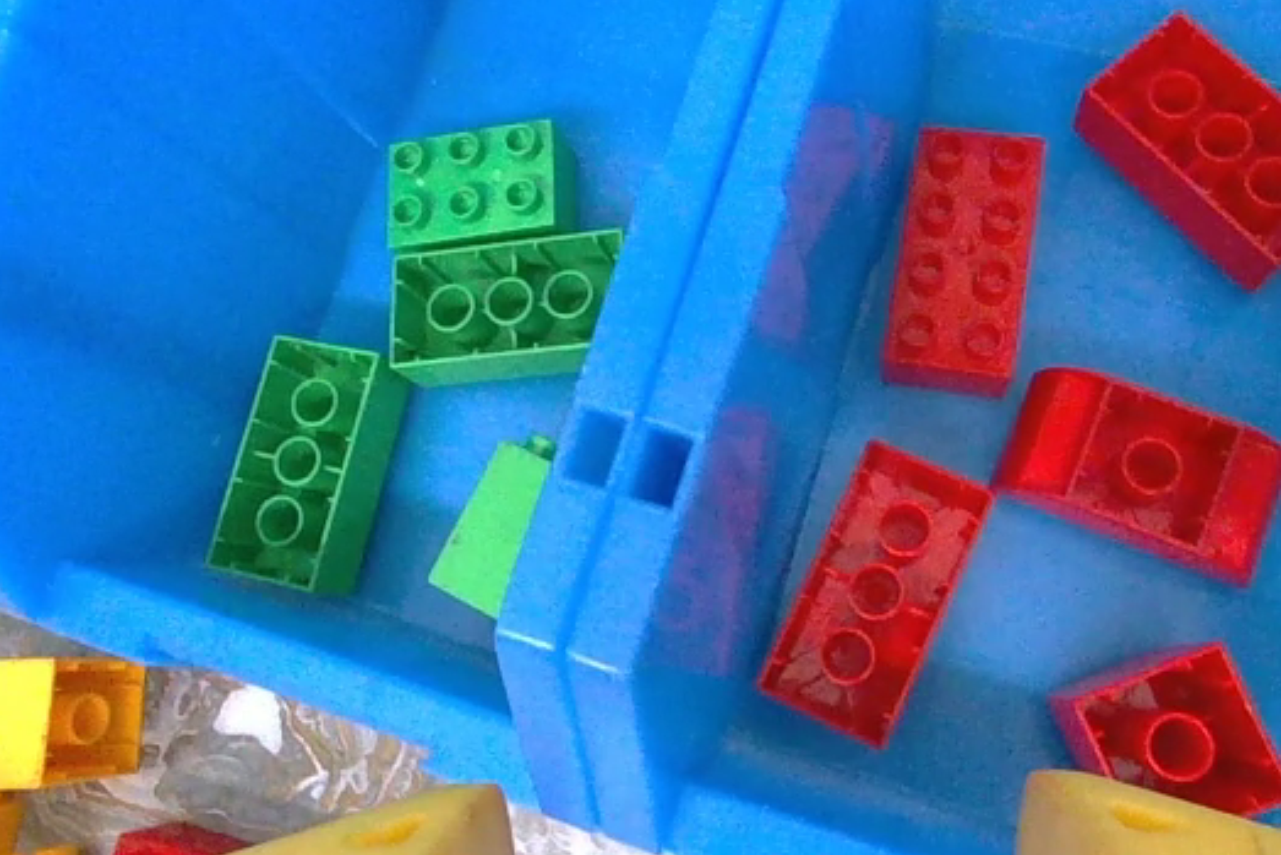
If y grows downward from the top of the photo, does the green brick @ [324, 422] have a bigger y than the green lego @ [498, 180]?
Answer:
yes
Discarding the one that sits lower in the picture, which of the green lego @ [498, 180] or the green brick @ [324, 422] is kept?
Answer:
the green lego
